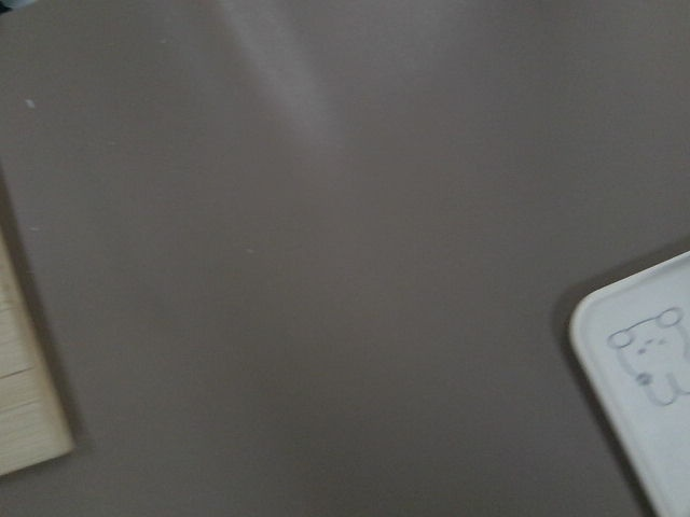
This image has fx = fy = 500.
Operator: How far into the scene is the spot at (122, 309), counting from the camera?
Robot: 377 millimeters
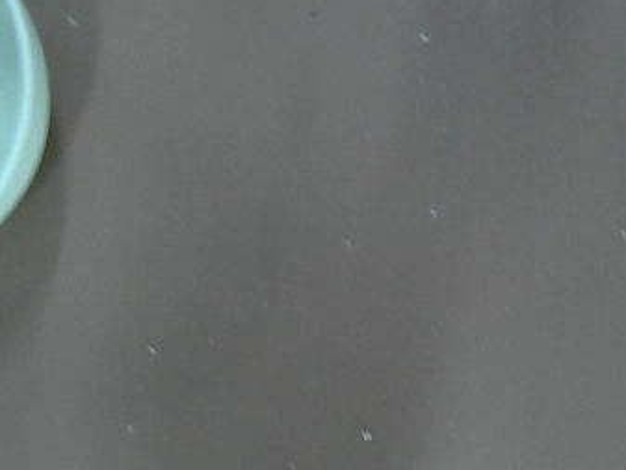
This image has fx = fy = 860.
Operator: How far into the scene is the spot at (39, 420), counting from the camera?
Robot: 333 millimeters
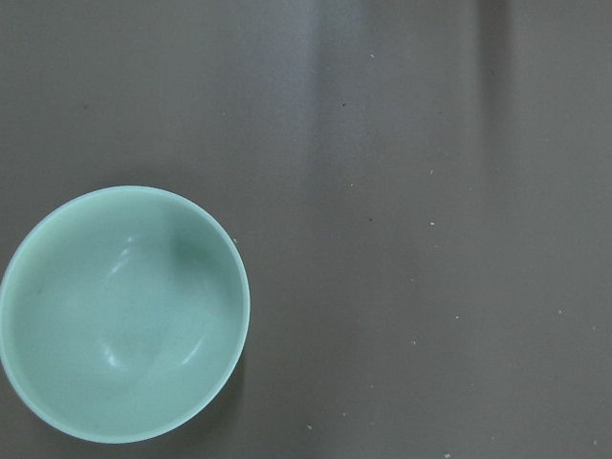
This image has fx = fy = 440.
Operator: How far into the scene is the spot at (449, 93), counting from the camera?
Robot: 319 millimeters
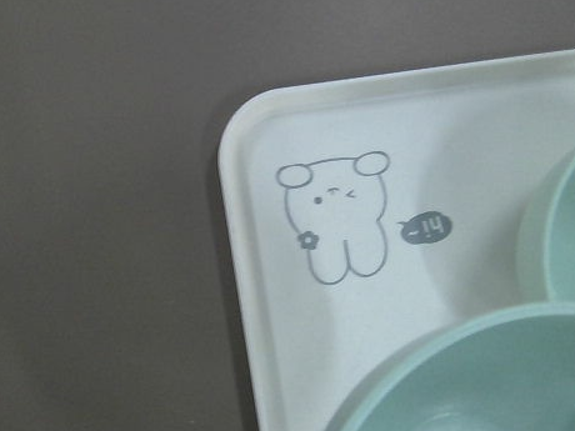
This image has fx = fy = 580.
Operator: How far into the scene is the spot at (1, 125), counting from the camera?
Robot: 260 millimeters
